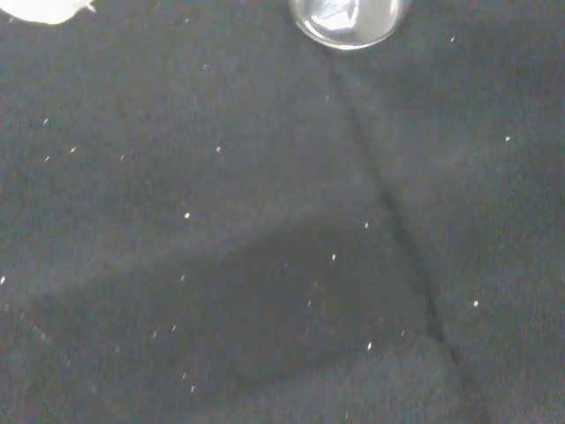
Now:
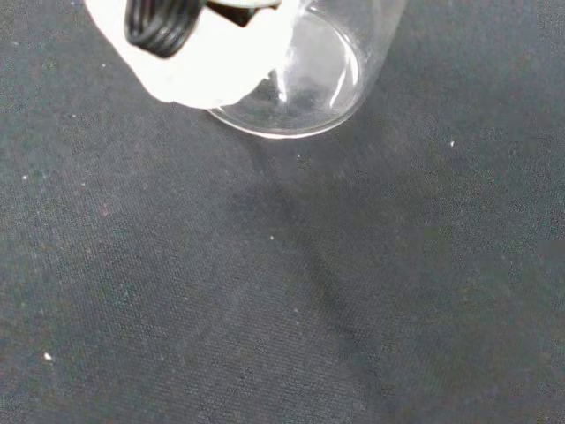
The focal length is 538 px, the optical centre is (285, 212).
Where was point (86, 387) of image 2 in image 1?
[235, 163]
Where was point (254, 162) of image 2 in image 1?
[321, 56]
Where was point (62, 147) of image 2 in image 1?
[220, 51]
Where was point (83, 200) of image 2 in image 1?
[231, 79]
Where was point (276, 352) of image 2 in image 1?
[323, 155]
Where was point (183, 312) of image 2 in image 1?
[278, 134]
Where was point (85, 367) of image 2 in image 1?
[234, 155]
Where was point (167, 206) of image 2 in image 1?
[272, 82]
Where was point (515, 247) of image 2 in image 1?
[477, 105]
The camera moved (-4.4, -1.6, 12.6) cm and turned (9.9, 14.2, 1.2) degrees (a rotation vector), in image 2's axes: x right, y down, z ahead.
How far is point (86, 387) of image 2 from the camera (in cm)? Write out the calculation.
In image 1: (235, 163)
Lens distortion: small
Without the rotation = (235, 163) rotated by (-9.9, -14.2, -1.2) degrees = (94, 259)
Parallax in y = 259 - 387 = -128 px
Pixels from centre = 259 - 212 = 47 px
Depth = (focal length · move down - pixels from centre · move ahead) / parallax = (538 · (-1.6) - 47 · 12.6) / (-128) = (-860.8 - 592.2) / (-128) = -1453 / (-128) = 11.4 cm
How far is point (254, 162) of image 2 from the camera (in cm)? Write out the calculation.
In image 1: (321, 56)
Lens distortion: small
Without the rotation = (321, 56) rotated by (-9.9, -14.2, -1.2) degrees = (185, 152)
Parallax in x = 185 - 254 = -69 px
Pixels from centre = 185 - 285 = -100 px
Depth = (focal length · move right - pixels from centre · move ahead) / parallax = (538 · (-4.4) - (-100) · 12.6) / (-69) = (-2367.2 - (-1260)) / (-69) = -1107.2 / (-69) = 16.0 cm
